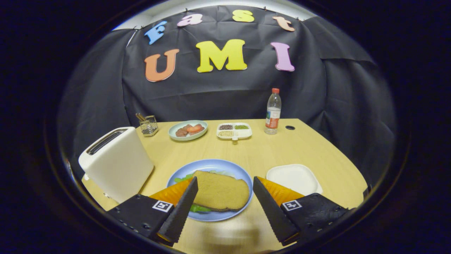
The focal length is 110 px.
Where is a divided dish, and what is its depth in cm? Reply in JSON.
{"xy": [234, 131], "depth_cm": 54.5}
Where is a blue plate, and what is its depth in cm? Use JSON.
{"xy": [211, 166], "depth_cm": 31.9}
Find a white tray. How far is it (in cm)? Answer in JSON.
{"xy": [292, 177], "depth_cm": 25.8}
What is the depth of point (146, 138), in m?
0.511
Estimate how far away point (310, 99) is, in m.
0.785
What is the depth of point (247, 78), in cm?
74.5
